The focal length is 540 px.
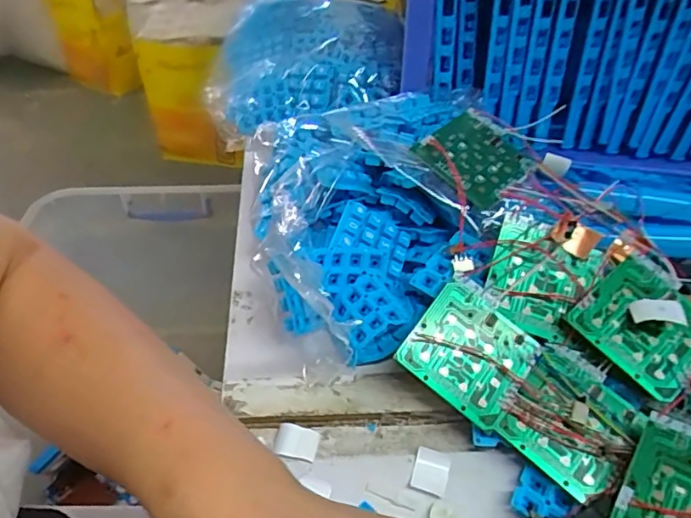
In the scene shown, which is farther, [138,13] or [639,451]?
[138,13]

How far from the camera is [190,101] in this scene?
5.147 feet

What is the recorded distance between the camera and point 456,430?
35.7 cm

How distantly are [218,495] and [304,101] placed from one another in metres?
0.426

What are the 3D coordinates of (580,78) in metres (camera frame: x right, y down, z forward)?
(0.214, -0.165, 0.510)

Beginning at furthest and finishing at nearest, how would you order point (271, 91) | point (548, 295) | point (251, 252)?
point (271, 91) > point (251, 252) > point (548, 295)

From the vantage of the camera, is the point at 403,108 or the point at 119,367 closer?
the point at 119,367

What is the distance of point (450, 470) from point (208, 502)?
0.180m

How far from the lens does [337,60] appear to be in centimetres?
55.6

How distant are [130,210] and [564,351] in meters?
0.912

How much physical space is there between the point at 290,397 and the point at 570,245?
20.9 centimetres

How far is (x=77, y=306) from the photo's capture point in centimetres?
27.7

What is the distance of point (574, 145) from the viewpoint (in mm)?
558

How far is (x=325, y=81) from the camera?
1.794 ft

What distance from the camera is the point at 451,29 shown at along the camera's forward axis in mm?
500

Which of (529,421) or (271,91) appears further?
(271,91)

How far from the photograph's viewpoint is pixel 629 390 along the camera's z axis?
0.345 metres

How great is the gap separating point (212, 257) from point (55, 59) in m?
1.522

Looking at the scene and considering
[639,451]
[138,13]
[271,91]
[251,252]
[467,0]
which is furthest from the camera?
[138,13]

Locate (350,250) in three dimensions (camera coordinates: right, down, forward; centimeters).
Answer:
(0.3, -0.6, 38.6)

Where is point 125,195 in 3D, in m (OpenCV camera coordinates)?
(-0.420, -0.121, 1.006)

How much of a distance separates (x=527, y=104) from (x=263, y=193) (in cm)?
26.8

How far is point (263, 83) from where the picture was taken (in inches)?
22.42
